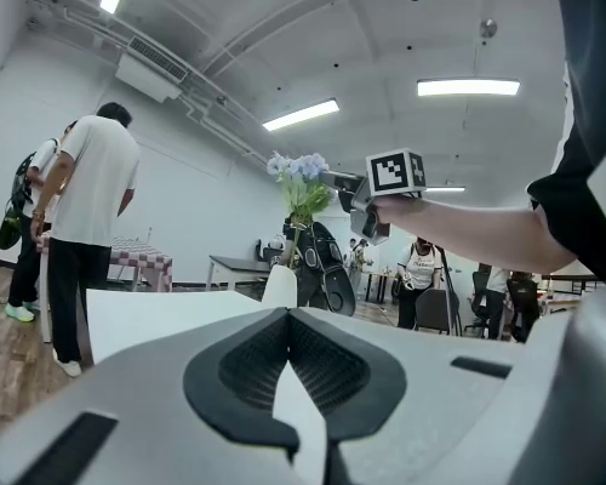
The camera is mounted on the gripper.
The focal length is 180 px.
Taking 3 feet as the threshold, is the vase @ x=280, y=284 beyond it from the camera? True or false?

False

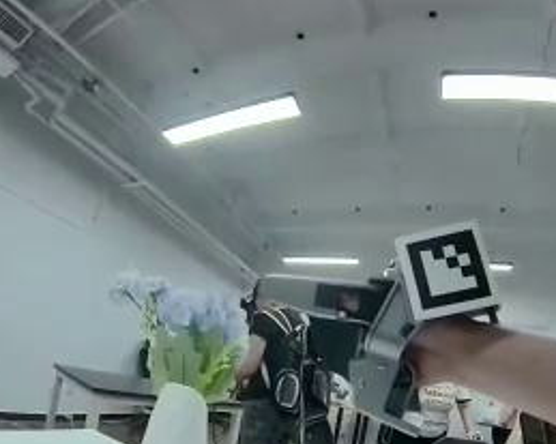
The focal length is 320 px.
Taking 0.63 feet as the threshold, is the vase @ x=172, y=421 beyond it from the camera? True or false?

True

